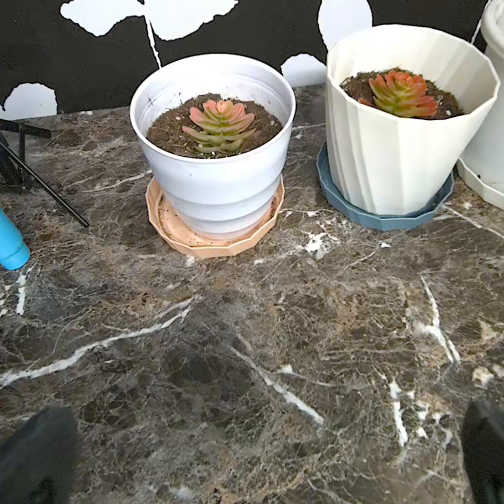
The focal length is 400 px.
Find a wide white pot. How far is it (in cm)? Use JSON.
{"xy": [393, 156], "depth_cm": 31.0}
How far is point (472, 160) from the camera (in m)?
0.40
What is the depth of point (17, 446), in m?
0.08
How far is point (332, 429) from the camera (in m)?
0.27
